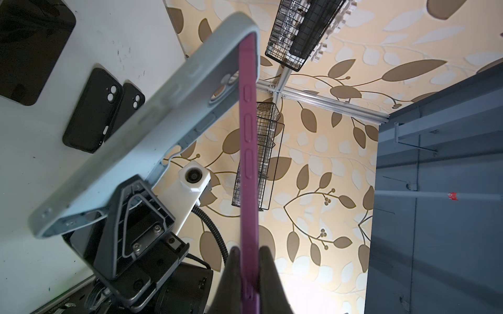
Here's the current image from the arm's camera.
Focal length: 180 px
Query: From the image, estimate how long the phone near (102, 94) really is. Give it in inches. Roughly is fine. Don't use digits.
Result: six inches
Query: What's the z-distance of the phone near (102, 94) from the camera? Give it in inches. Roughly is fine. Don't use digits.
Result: fourteen inches
